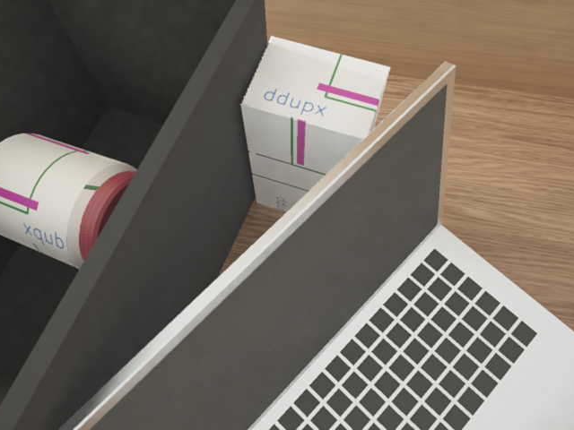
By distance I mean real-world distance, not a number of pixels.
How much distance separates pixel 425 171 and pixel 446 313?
0.460 feet

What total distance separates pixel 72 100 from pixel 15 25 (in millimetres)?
103

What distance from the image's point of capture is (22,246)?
0.49 metres

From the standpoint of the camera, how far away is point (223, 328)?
0.29m

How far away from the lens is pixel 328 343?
43.5 cm

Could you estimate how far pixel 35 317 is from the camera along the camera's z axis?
1.511 feet

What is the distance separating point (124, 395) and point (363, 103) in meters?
0.23

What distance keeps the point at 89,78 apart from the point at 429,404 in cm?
43.1

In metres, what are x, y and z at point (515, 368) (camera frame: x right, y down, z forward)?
(0.191, 0.129, 0.431)

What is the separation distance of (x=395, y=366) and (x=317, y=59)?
25.7cm

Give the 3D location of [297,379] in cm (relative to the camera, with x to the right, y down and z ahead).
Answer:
(0.9, 13.8, 42.7)

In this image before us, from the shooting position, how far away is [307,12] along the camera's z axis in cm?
63.4

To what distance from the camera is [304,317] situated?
0.37 meters

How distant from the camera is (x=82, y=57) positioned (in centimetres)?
47.5

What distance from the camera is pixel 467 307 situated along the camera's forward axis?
45.1 cm

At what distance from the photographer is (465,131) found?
534mm

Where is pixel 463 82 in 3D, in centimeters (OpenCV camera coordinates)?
(24.2, -18.1, 70.4)

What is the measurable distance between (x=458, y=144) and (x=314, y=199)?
29.3 cm
